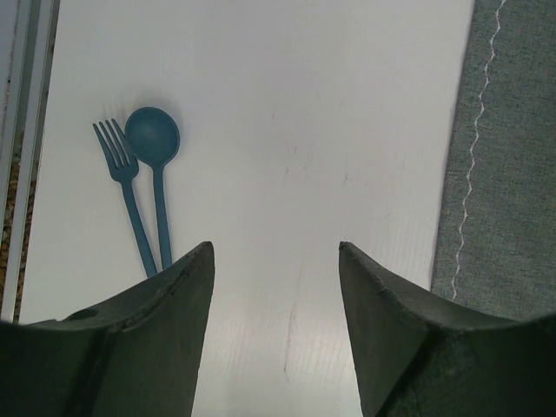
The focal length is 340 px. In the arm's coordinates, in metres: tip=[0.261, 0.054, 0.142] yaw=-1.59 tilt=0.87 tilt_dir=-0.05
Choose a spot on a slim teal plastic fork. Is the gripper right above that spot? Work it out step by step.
Slim teal plastic fork: pixel (122, 178)
Spot straight below the gripper: (273, 230)
Gap right in the picture ~ -0.121 m
Gap up in the picture ~ 0.044 m
Picture right, in the arm's axes = (cos(yaw), sin(yaw)) = (cos(-1.59), sin(-1.59)) = (-0.019, -1.000)
Picture up, in the arm's axes = (-sin(yaw), cos(yaw)) = (1.000, -0.019)
Move = gap right * picture right + gap up * picture up = -0.121 * (-0.019, -1.000) + 0.044 * (1.000, -0.019) = (0.046, 0.120) m
Target = tip + move = (0.261, 0.054) + (0.046, 0.120) = (0.307, 0.174) m
Distance to move = sqrt(0.046**2 + 0.120**2) = 0.129 m
Lined up (within 0.02 m)? 0.129 >= 0.02, so no
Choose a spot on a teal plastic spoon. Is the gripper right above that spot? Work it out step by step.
Teal plastic spoon: pixel (155, 156)
Spot straight below the gripper: (273, 230)
Gap right in the picture ~ -0.092 m
Gap up in the picture ~ 0.060 m
Picture right, in the arm's axes = (cos(yaw), sin(yaw)) = (cos(-1.59), sin(-1.59)) = (-0.019, -1.000)
Picture up, in the arm's axes = (-sin(yaw), cos(yaw)) = (1.000, -0.019)
Move = gap right * picture right + gap up * picture up = -0.092 * (-0.019, -1.000) + 0.060 * (1.000, -0.019) = (0.062, 0.091) m
Target = tip + move = (0.261, 0.054) + (0.062, 0.091) = (0.323, 0.145) m
Distance to move = sqrt(0.062**2 + 0.091**2) = 0.110 m
Lined up (within 0.02 m)? 0.110 >= 0.02, so no
